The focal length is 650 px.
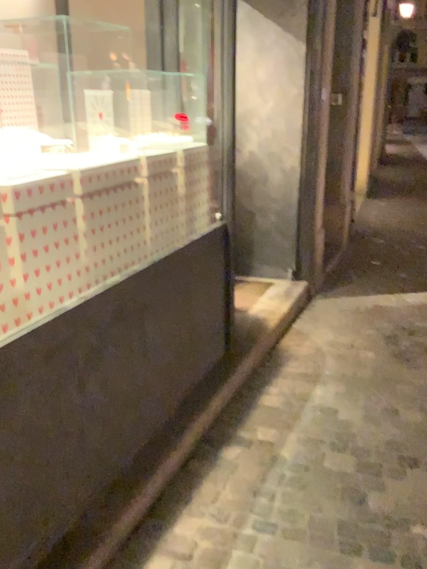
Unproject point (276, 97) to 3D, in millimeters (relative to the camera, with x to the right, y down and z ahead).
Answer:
(426, -1275, 4478)

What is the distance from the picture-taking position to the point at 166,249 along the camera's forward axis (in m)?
3.04

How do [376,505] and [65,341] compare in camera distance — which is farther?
[376,505]

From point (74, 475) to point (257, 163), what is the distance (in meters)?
3.09

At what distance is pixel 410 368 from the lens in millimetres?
3564

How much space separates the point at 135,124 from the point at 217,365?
4.19 ft

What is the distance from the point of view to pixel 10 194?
1940 millimetres

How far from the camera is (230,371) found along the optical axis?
3.32 meters

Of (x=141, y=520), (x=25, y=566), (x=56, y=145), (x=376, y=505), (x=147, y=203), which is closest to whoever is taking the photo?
(x=25, y=566)

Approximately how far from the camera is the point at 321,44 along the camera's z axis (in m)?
4.52

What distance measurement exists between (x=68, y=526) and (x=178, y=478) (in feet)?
1.72

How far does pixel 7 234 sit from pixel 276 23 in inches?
120

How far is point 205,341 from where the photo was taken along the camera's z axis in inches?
124

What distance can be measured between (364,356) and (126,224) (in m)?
1.73

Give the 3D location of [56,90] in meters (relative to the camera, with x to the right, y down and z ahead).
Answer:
(-0.66, -0.81, 2.78)

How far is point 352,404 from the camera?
10.2 feet

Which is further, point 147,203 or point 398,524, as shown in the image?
point 147,203

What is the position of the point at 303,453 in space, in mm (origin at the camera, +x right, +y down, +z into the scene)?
(370, 697, 2635)

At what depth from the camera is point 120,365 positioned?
2.28m

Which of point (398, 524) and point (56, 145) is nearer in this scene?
point (398, 524)

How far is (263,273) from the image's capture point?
4.83 metres

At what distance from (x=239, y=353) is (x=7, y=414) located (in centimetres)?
197

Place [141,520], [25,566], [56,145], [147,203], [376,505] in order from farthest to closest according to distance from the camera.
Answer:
[147,203] > [56,145] > [376,505] > [141,520] > [25,566]
